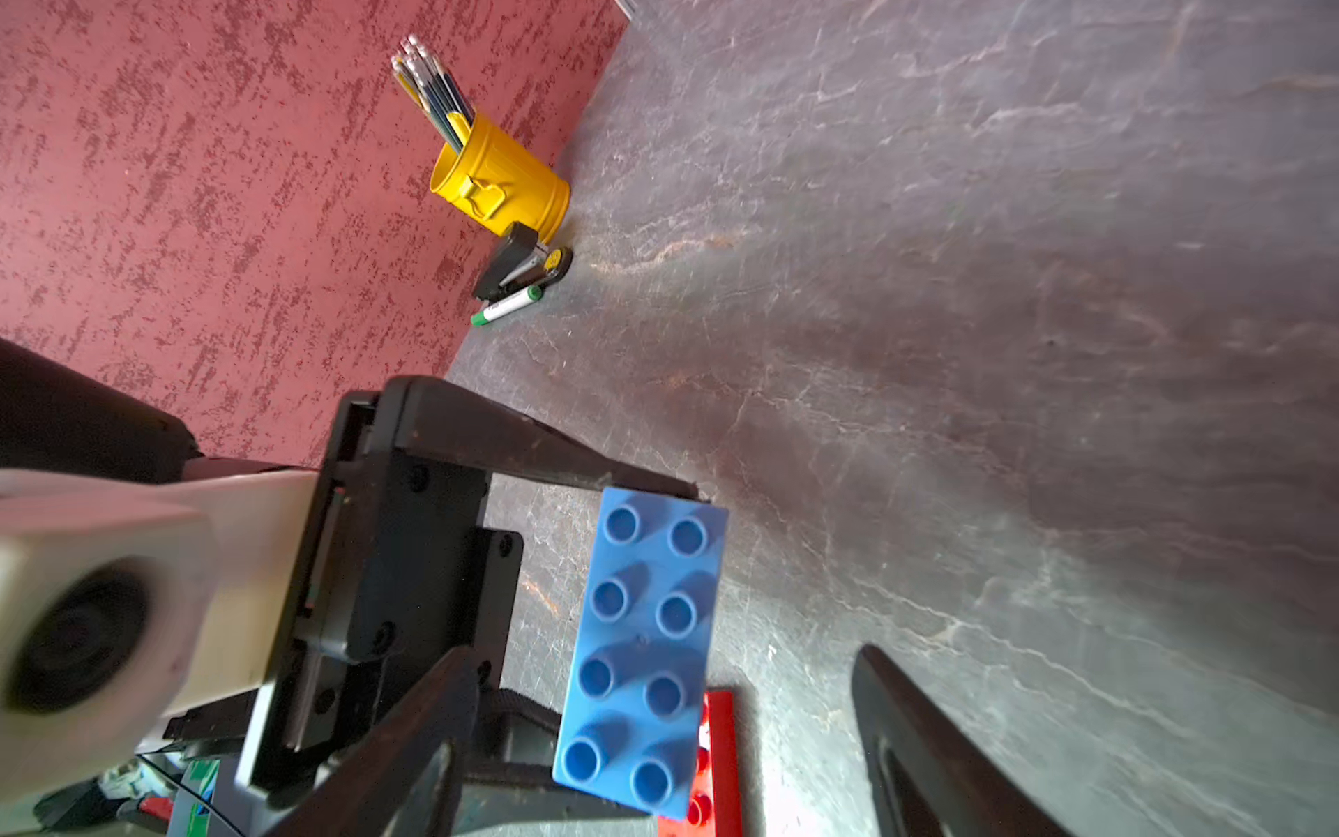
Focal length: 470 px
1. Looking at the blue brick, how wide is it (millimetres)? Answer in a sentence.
It's about 30 millimetres across.
